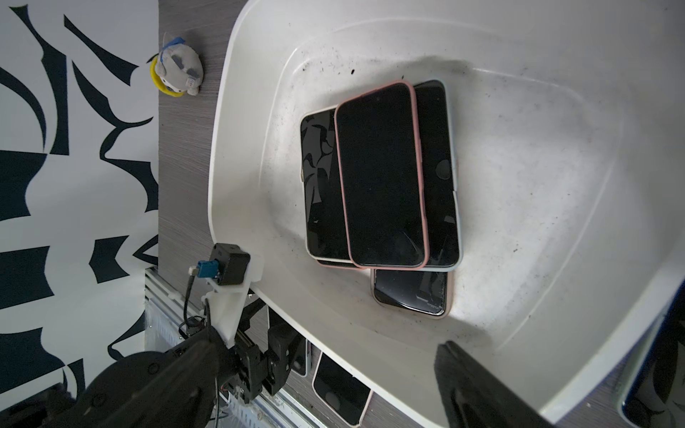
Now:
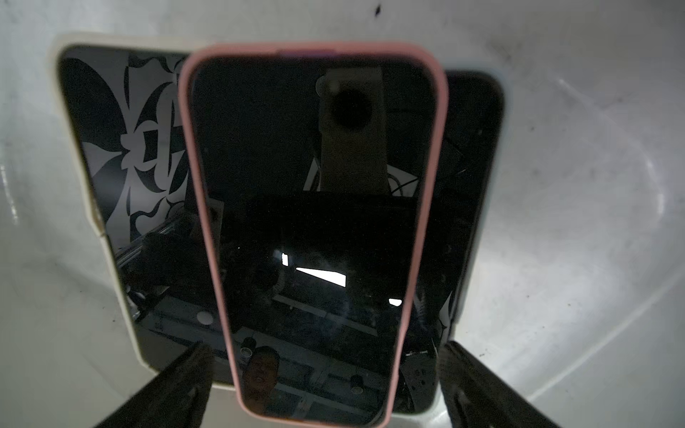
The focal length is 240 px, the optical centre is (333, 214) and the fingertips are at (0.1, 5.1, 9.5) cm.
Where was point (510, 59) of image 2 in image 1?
[455, 70]
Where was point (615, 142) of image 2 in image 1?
[540, 88]
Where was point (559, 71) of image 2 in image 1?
[485, 65]
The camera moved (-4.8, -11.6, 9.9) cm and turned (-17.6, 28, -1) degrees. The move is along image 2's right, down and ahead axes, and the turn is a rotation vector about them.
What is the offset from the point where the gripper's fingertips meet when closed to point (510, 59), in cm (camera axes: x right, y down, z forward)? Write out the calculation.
In image 1: (455, 70)
Lens distortion: small
Without the rotation = (455, 70) rotated by (17.6, -28, 1) degrees = (345, -24)
Shift in x = 345 - 510 = -165 px
Pixels from centre = 345 - 333 = 12 px
Depth = (focal length * move right - pixels from centre * move ahead) / shift = (240 * (-4.8) - 12 * 9.9) / (-165) = (-1152 - 118.8) / (-165) = -1270.8 / (-165) = 7.7 cm
Right of the camera: about 5.7 cm
Down from the camera: about -4.7 cm
Offset = (right, down, depth) - fingertips = (5.7, -4.7, 7.7) - (0.1, 5.1, 9.5) = (5.6, -9.8, -1.8) cm
Between the fingers? no
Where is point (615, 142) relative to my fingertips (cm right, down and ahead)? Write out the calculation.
In image 1: (540, 88)
Lens distortion: small
Without the rotation = (540, 88) rotated by (17.6, -28, 1) degrees = (410, 28)
Shift in x = 410 - 615 = -205 px
Pixels from centre = 410 - 333 = 77 px
Depth = (focal length * move right - pixels from centre * move ahead) / shift = (240 * (-4.8) - 77 * 9.9) / (-205) = (-1152 - 762.3) / (-205) = -1914.3 / (-205) = 9.3 cm
Right of the camera: about 11.0 cm
Down from the camera: about -2.6 cm
Offset = (right, down, depth) - fingertips = (11.0, -2.6, 9.3) - (0.1, 5.1, 9.5) = (10.9, -7.7, -0.2) cm
Between the fingers? no
